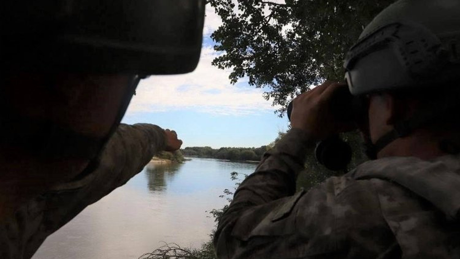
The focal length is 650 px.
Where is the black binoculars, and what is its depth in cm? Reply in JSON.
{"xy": [335, 143], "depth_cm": 141.3}
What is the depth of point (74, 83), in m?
0.748
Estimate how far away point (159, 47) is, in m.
0.740
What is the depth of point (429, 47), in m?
1.171
